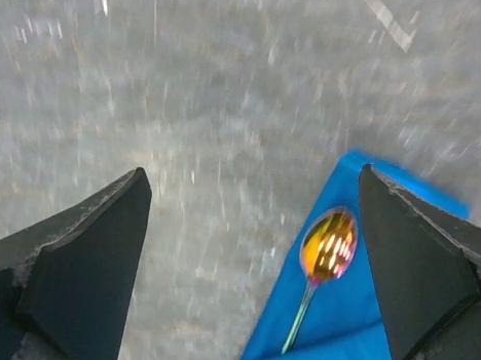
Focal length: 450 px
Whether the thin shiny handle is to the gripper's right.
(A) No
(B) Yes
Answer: B
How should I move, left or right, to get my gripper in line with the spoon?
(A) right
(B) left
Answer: A
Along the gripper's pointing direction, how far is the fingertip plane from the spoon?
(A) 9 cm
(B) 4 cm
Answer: B
